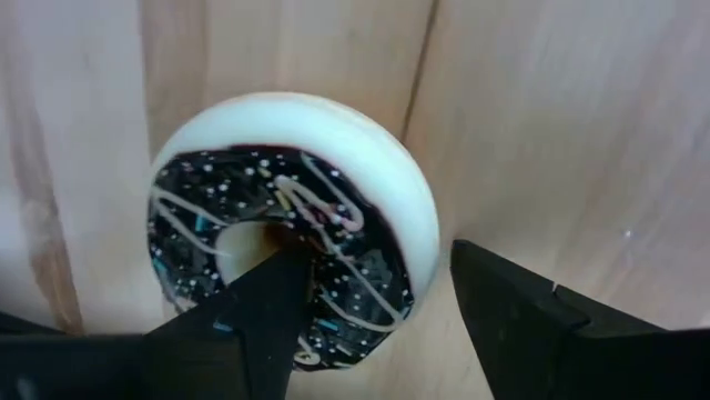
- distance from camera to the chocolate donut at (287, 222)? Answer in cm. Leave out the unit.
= 9
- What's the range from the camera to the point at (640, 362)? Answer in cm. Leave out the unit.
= 5
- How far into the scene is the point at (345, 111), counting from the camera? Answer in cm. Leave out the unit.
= 9
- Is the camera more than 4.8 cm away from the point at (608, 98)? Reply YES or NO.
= YES
